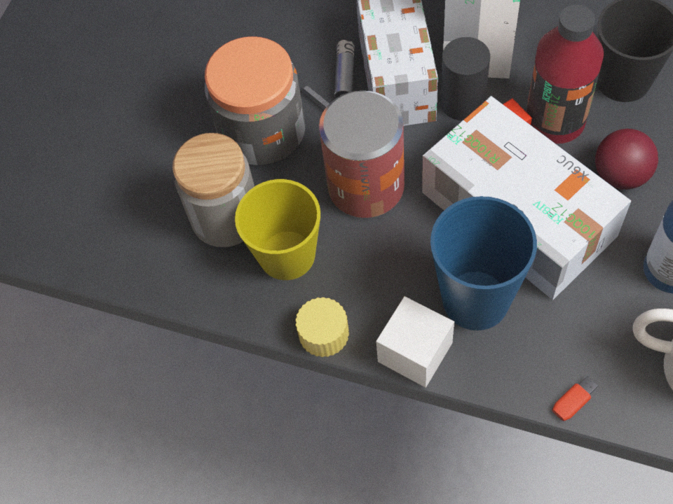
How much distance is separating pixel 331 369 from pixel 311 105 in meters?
0.28

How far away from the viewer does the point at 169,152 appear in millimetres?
1012

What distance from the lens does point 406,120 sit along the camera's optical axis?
3.279 ft

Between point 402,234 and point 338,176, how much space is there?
0.303 ft

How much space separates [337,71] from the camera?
1025 millimetres

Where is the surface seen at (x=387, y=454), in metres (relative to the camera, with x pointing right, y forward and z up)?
(0.084, 1.664, -0.336)

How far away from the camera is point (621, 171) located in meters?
0.92

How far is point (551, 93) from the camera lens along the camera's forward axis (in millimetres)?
920

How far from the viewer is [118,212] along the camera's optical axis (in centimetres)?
98.3

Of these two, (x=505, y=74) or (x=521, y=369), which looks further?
(x=505, y=74)

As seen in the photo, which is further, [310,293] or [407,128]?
[407,128]

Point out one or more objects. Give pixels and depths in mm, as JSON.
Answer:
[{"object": "cylinder", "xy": [464, 77], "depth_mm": 943}, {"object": "battery", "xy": [344, 68], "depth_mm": 1023}]

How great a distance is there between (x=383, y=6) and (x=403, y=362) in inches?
14.20

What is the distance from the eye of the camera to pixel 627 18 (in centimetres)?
97.9

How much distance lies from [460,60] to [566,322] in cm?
26.4

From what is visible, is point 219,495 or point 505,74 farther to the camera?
point 219,495

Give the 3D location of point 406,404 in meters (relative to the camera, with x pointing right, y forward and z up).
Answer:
(0.118, 1.702, -0.258)

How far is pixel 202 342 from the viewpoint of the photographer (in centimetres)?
178.0
